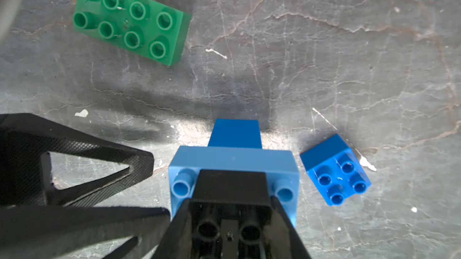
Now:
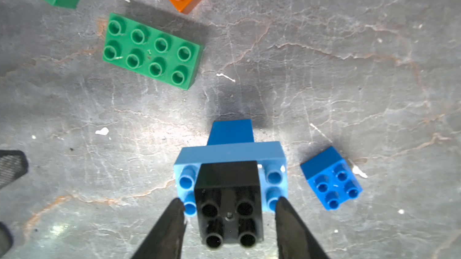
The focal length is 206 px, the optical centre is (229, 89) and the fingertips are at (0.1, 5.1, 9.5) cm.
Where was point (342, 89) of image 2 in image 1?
[351, 68]
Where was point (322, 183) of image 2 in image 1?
[324, 175]
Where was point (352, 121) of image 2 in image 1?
[361, 106]
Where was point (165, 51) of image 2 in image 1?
[143, 18]
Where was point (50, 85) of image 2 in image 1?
[23, 61]
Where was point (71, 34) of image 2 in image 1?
[44, 3]
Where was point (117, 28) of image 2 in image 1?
out of view
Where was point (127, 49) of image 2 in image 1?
[99, 15]
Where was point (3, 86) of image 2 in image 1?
out of view
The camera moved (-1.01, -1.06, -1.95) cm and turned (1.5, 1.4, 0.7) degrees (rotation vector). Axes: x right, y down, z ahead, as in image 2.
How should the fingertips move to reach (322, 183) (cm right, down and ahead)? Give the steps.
Same point in image 1: (324, 175)
Lens distortion: small
With the camera's turn undone = (324, 175) rotated by (-1.5, -1.4, -0.7) degrees = (320, 179)
Parallax in y = 179 - 183 = -4 px, too small to triangulate
Depth by eye ≈ 15.3 cm
Right of the camera ≈ 6.9 cm
Down from the camera ≈ 6.5 cm
Offset = (right, down, depth) - fingertips = (6.9, 6.5, 15.3) - (0.1, 5.1, 9.5) = (6.8, 1.4, 5.8) cm
Would the fingertips close on that exact spot? no
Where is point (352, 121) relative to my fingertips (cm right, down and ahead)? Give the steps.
Same point in image 1: (361, 106)
Lens distortion: small
With the camera's turn undone = (361, 106) rotated by (-1.5, -1.4, -0.7) degrees = (355, 110)
Parallax in y = 110 - 121 = -11 px
Pixels from centre = 110 - 89 = 21 px
Depth = (focal length * move down - pixels from centre * move ahead) / parallax = (206 * (-1.06) - 21 * (-1.95)) / (-11) = (-218.36 - (-40.95)) / (-11) = -177.41 / (-11) = 16.1 cm
Right of the camera ≈ 9.7 cm
Down from the camera ≈ 2.3 cm
Offset = (right, down, depth) - fingertips = (9.7, 2.3, 16.1) - (0.1, 5.1, 9.5) = (9.6, -2.8, 6.6) cm
Would the fingertips close on that exact spot? no
